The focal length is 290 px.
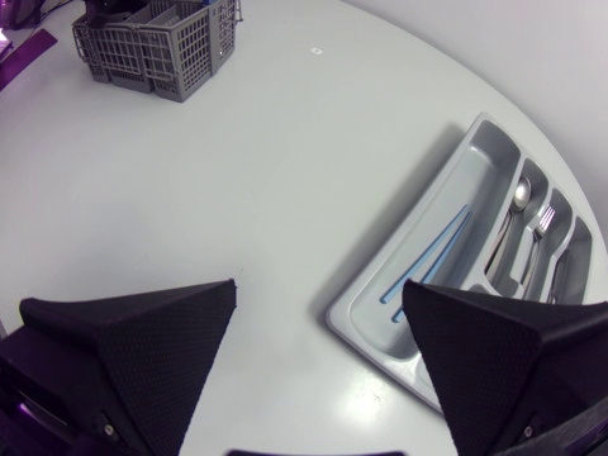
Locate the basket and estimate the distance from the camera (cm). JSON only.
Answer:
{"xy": [157, 47], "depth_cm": 25.2}

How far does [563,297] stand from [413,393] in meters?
0.273

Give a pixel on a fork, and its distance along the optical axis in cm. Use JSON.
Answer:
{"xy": [547, 222], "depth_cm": 32.4}

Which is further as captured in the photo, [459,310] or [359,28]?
[359,28]

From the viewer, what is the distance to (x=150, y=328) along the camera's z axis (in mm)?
56

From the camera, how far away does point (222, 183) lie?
29.5 centimetres

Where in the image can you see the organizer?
(354, 326)

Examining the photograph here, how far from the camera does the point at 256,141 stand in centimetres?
32.2

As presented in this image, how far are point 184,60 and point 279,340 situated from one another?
0.319 meters

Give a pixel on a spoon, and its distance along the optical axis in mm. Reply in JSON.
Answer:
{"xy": [518, 200], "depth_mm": 325}

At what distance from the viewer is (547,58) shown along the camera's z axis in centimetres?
35.0

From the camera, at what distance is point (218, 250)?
0.266 metres

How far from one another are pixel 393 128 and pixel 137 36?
35.5 centimetres

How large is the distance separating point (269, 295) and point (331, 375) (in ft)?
0.302

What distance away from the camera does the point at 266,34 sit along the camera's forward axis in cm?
42.2

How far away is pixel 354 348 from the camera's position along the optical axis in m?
0.245

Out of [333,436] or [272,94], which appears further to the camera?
[272,94]

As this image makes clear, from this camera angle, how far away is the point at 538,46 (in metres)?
0.345

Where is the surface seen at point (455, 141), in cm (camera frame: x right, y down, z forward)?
(22.6, -12.9, 37.5)

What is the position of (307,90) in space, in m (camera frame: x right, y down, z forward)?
(0.002, -0.191, 0.370)
